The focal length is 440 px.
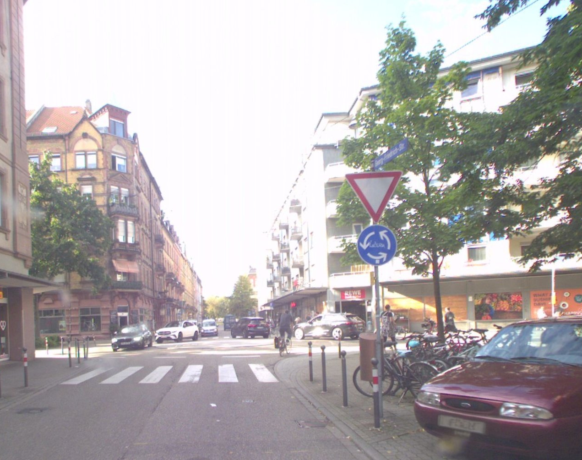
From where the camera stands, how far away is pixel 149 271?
157ft

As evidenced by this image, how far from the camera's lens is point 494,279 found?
31.7 m

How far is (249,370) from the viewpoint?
12.6 metres

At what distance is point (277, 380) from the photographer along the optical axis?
10602 mm

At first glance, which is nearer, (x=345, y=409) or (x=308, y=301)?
(x=345, y=409)

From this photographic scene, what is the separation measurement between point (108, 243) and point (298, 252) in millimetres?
18943

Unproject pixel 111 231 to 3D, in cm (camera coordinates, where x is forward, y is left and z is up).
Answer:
(3895, 1641, -2)

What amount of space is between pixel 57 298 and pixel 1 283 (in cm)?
2536

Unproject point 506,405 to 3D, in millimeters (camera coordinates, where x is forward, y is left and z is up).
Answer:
(4310, -1988, -1639)

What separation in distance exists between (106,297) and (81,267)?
674cm

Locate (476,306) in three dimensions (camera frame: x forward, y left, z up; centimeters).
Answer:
(3162, -1207, -524)

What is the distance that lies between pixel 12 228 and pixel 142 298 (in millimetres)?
27285

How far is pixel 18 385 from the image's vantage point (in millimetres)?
9333

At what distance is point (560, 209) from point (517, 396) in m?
5.27

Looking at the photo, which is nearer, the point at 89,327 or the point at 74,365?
the point at 74,365

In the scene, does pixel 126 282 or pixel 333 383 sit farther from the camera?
pixel 126 282

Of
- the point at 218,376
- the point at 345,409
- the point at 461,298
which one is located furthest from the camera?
the point at 461,298

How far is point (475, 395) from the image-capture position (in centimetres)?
443

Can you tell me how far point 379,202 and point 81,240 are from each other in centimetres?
3073

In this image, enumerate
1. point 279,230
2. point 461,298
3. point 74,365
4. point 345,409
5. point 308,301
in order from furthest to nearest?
point 279,230 → point 308,301 → point 461,298 → point 74,365 → point 345,409

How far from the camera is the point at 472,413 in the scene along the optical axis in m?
4.36

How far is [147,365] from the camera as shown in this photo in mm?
13691

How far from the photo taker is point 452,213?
12.7m
